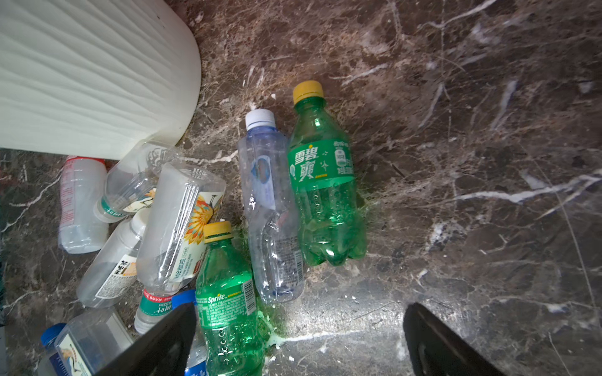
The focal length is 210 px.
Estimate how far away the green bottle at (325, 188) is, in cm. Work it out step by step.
Real size ~ 15.8 cm
Opposite edges: (310, 80), (336, 265)
Apparent size = sqrt((336 - 310)**2 + (265 - 80)**2) = 187 px
Depth = focal length * real size / apparent size = 210 * 15.8 / 187 = 17.7 cm
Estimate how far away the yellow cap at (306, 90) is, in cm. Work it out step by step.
Real size ~ 2.8 cm
Opposite edges: (293, 94), (322, 87)
Apparent size = sqrt((322 - 293)**2 + (94 - 87)**2) = 30 px
Depth = focal length * real size / apparent size = 210 * 2.8 / 30 = 19.6 cm
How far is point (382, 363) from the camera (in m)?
0.21
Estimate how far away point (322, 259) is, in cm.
18.6
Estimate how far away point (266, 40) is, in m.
0.27
